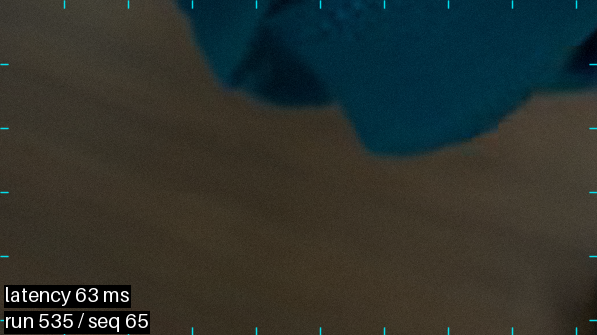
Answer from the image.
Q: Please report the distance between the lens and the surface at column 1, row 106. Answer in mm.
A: 622
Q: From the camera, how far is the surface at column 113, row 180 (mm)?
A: 606
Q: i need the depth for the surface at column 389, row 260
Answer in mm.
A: 546
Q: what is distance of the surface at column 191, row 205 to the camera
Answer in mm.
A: 589
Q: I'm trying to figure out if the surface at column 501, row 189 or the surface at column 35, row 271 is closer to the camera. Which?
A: surface at column 501, row 189
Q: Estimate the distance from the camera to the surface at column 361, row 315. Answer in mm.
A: 568
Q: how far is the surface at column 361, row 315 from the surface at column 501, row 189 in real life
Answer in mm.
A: 146
